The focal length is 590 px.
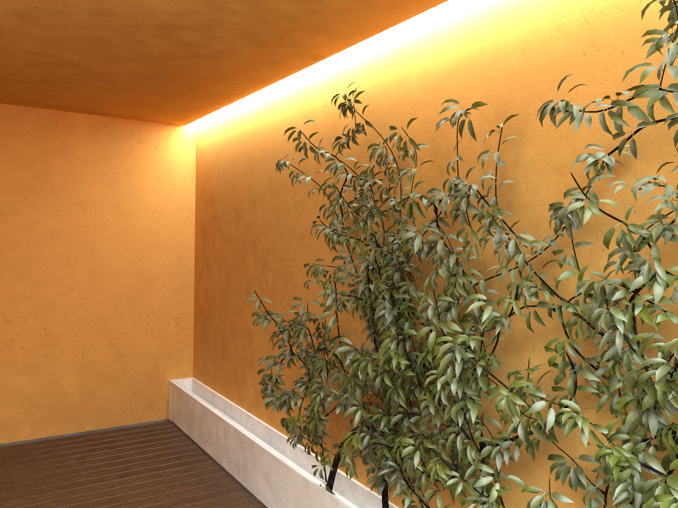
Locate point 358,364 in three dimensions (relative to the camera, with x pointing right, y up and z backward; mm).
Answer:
(88, -500, -2649)

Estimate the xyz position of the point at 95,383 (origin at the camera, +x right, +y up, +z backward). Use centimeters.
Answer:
(-233, -124, -561)

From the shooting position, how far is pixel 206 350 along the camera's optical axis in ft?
19.0

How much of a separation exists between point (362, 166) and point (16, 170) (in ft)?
11.3

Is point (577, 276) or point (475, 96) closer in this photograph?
point (577, 276)

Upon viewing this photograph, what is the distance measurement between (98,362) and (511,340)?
14.3 feet

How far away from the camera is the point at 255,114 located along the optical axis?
4.83 metres

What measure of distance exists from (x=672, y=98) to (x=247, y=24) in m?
2.08

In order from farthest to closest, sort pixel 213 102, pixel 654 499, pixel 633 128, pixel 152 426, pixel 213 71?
1. pixel 152 426
2. pixel 213 102
3. pixel 213 71
4. pixel 633 128
5. pixel 654 499

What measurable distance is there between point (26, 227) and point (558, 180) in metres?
4.67

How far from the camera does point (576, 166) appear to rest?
231 centimetres

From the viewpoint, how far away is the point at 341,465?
2940mm

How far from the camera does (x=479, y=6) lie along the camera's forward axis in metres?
2.74

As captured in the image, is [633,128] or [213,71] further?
[213,71]

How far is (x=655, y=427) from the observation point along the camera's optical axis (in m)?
1.83

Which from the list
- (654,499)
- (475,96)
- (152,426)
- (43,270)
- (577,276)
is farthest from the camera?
(152,426)

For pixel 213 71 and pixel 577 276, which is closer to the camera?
pixel 577 276

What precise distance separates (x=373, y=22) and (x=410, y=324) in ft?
5.13

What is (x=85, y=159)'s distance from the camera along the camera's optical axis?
5.50 m

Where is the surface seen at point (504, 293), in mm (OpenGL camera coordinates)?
(738, -175, -2611)

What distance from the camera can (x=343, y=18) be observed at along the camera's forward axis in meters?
3.00

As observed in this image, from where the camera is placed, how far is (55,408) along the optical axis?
17.8ft

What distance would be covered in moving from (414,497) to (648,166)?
2.05 meters
